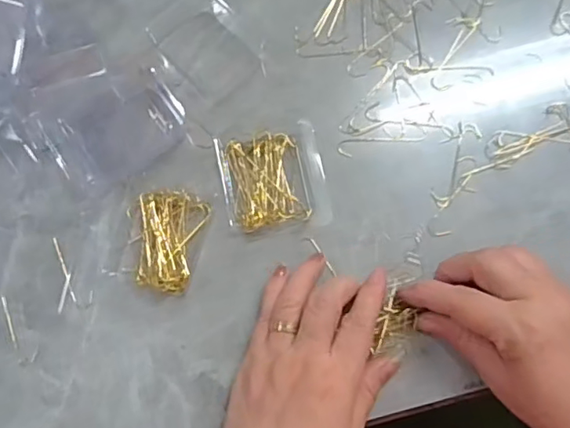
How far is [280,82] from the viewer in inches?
16.68

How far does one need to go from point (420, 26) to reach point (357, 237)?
0.18 m

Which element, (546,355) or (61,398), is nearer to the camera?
(546,355)

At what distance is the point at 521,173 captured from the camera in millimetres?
399

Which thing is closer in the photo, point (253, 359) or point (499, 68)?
point (253, 359)

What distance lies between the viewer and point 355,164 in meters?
0.40

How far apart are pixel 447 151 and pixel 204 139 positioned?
0.17 meters

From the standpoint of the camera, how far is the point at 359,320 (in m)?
0.33

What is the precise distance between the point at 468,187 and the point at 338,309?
0.14m

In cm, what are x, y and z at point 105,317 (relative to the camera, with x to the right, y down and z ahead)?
(-12.0, 7.0, 36.8)

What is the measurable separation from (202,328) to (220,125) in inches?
5.82

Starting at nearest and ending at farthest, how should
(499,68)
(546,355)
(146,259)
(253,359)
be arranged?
1. (546,355)
2. (253,359)
3. (146,259)
4. (499,68)

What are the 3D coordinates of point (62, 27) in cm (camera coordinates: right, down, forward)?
(-17.5, -14.7, 43.5)

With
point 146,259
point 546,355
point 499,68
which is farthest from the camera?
point 499,68

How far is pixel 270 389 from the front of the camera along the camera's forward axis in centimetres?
32.0

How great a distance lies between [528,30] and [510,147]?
102mm

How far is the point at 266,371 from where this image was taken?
0.33 metres

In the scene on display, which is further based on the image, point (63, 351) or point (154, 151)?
point (154, 151)

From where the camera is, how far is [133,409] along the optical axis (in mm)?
350

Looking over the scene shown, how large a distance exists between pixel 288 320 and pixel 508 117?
221mm

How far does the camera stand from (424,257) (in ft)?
1.24

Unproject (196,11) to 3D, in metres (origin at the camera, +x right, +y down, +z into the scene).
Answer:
(-0.069, -0.158, 0.439)

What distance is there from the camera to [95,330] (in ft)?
1.20
